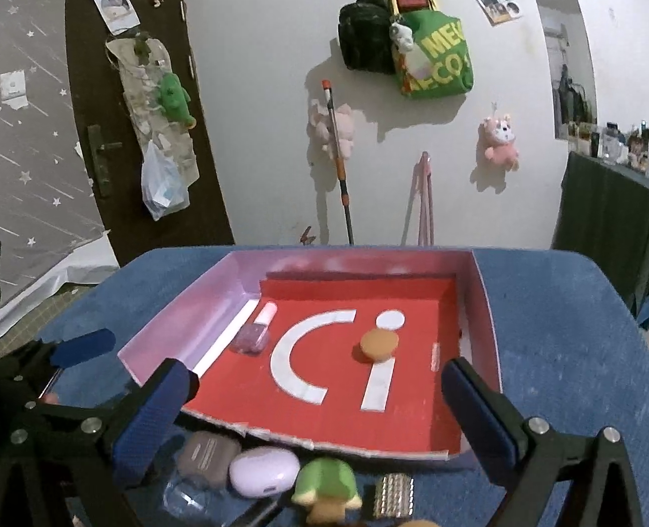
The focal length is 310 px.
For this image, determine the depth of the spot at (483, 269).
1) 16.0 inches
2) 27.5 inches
1)
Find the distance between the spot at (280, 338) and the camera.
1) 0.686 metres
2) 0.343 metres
2)
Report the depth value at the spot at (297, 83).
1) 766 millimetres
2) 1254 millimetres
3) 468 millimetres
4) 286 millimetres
2)
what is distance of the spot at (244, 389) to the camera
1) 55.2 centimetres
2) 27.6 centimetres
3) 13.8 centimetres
2)
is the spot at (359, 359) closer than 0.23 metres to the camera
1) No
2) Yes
1)
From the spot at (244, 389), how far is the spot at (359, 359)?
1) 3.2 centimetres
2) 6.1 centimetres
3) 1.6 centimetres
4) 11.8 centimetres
4)
